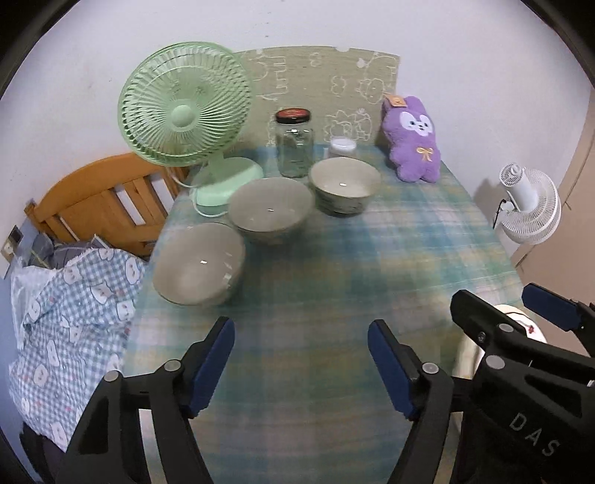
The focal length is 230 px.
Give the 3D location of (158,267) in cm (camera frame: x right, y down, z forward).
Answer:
(-18.3, 1.0, 25.7)

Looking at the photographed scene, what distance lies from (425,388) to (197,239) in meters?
0.308

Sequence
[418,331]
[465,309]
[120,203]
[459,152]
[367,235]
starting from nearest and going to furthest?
[465,309], [418,331], [367,235], [459,152], [120,203]

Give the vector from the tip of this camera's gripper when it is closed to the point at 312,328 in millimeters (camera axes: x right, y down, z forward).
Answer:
(17, 52, 149)

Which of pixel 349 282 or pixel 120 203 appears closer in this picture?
pixel 349 282

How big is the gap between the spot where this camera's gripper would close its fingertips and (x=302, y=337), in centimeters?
15.5

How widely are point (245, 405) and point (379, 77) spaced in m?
0.670

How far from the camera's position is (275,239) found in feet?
1.001

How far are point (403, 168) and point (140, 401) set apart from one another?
0.552 meters

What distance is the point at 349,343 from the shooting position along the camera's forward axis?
26.5cm

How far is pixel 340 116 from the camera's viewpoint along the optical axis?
48.0cm

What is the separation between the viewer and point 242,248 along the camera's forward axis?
26.8 centimetres

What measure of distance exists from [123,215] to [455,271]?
95.3cm

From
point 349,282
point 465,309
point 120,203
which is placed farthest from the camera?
point 120,203

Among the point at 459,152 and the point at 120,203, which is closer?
the point at 459,152

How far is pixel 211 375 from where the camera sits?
0.079 meters

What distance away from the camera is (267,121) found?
1.586 ft

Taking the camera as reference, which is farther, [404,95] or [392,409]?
[404,95]

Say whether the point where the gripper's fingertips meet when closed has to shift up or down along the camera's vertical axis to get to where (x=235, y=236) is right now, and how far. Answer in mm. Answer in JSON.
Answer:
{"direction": "up", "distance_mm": 64}

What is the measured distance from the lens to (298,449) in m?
0.189

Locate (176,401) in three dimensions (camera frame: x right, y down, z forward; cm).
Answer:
(-4.0, 4.6, 5.6)

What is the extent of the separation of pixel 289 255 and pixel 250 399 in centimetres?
21.2

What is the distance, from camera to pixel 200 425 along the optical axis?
203 millimetres

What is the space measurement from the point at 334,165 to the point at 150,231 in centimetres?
68.1

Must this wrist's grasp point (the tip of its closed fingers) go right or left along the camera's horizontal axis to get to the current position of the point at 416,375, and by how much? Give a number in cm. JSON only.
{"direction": "right", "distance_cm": 4.3}

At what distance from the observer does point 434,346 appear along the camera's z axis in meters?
0.250

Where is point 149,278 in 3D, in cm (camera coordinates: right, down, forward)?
(-25.8, 3.2, 33.2)
